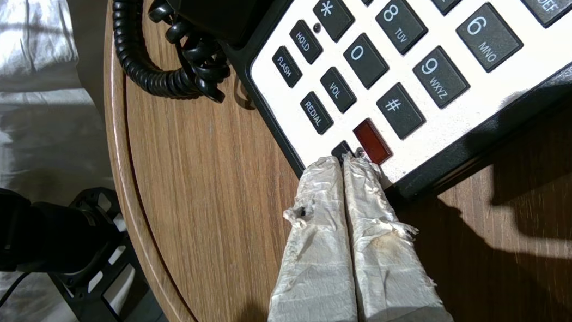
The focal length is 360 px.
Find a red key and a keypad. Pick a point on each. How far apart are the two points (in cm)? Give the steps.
Red key: pixel (372, 141), depth ≈ 11.8 cm
Keypad: pixel (396, 51), depth ≈ 10.8 cm
Difference in the image plane ≈ 2.7 cm
Depth difference = 11.8 - 10.8 = 1.0 cm
Distance = √(difference in the image plane² + depth difference²) = √(2.7² + 1.0²) = 2.9 cm
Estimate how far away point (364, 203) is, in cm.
10.0
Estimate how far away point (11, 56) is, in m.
0.388
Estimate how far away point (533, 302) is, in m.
0.131
